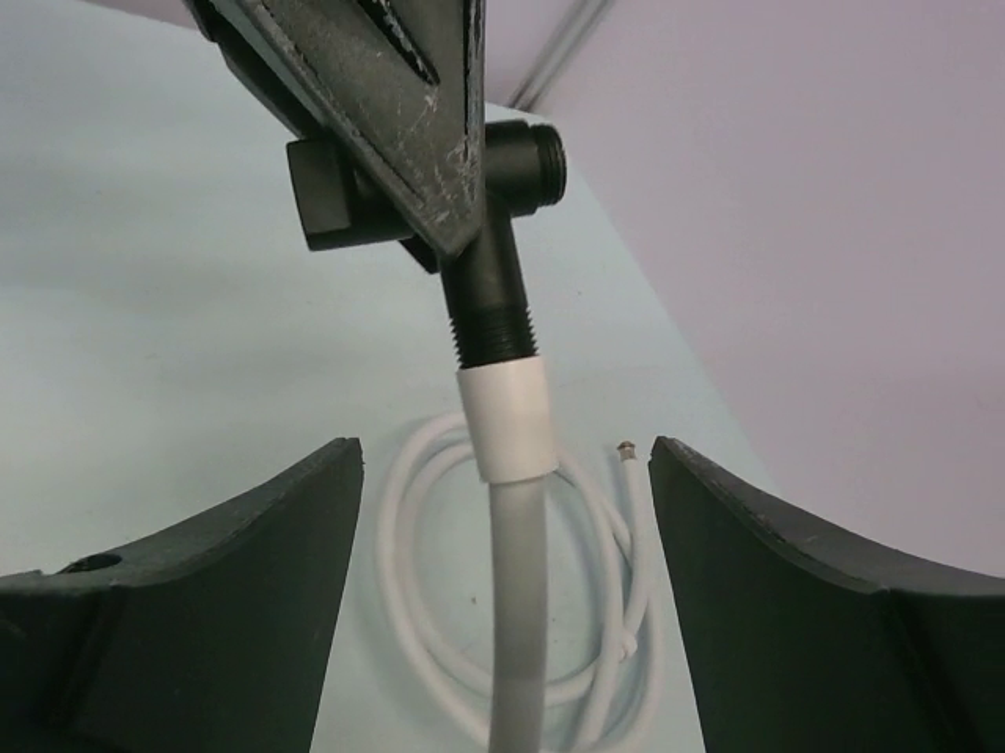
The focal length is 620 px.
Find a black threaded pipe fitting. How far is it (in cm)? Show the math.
Position in the image: (495, 236)
Edges: (443, 288), (520, 273)
Size in pixels = √((520 - 443)² + (288 - 273)²) = 78 px
True size ≈ 1.9 cm
Distance from the camera = focal length × true size / size in pixels = 620 × 1.9 / 78 = 15.1 cm
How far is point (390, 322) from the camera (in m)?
0.514
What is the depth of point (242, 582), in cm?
8.4
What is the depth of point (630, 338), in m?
0.709
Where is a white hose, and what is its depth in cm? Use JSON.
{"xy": [518, 628], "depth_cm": 14.8}
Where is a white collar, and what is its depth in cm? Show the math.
Position in the image: (511, 416)
Edges: (499, 362), (519, 480)
Size in pixels = √((519 - 499)² + (480 - 362)²) = 120 px
True size ≈ 2.8 cm
Distance from the camera = focal length × true size / size in pixels = 620 × 2.8 / 120 = 14.5 cm
